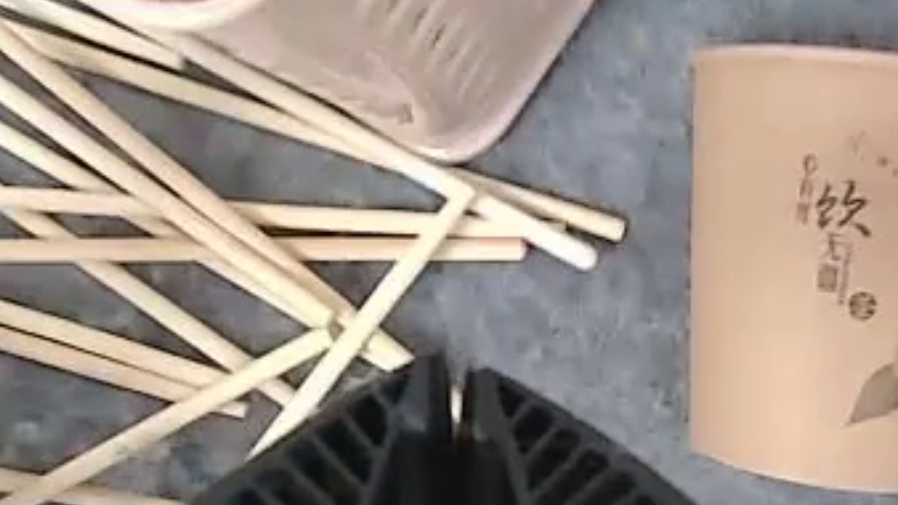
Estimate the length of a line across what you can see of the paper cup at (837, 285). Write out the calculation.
Real size ≈ 8.6 cm
Endpoints: (811, 481), (869, 54)
Apparent size = √((869 − 811)² + (481 − 54)²) = 431 px
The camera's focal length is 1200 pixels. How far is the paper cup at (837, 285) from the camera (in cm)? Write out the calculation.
Distance from the camera = focal length × real size ÷ apparent size = 1200 × 8.6 ÷ 431 = 23.9 cm
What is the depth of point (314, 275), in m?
0.306
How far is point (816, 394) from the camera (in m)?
0.242
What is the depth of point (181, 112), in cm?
31.8
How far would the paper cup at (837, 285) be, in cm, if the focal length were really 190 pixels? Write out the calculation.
Distance from the camera = focal length × real size ÷ apparent size = 190 × 8.6 ÷ 431 = 3.8 cm
